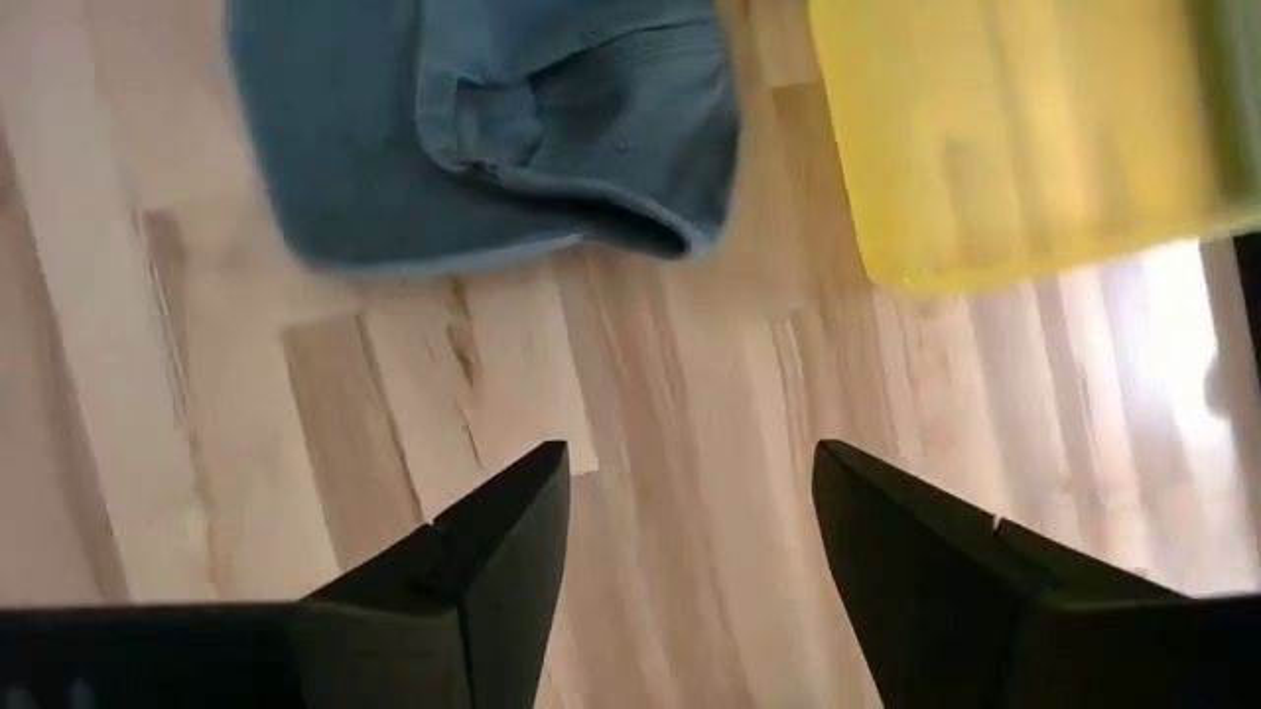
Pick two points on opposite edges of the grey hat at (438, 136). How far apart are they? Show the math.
Real span ≈ 22.7 cm
Endpoints: (253, 136), (735, 136)
Apparent span = 735 - 253 = 482 px
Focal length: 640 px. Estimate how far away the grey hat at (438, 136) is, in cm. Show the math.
Depth = focal length * real span / apparent span = 640 * 22.7 / 482 = 30.1 cm
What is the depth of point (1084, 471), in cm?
37.9
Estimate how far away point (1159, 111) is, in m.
0.380
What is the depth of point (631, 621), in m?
0.334
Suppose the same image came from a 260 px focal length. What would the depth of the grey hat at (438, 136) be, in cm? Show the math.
Depth = focal length * real span / apparent span = 260 * 22.7 / 482 = 12.2 cm
